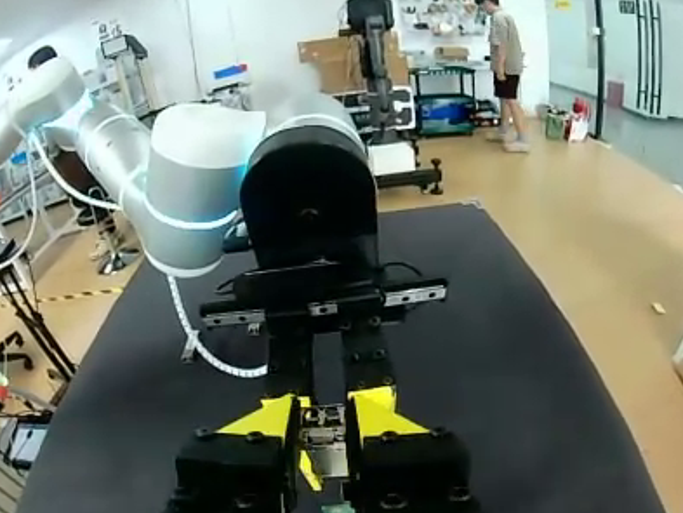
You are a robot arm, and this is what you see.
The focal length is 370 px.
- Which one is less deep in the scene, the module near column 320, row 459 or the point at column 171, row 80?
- The nearer one is the module near column 320, row 459.
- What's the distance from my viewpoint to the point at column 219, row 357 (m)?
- Somewhere near 0.431 metres.
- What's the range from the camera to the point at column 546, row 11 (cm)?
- That's 308.5 centimetres.
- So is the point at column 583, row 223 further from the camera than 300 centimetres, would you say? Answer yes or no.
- no
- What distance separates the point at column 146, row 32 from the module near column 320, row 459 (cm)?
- It comes to 424.2 centimetres.
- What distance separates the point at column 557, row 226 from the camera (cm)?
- About 187.5 centimetres.
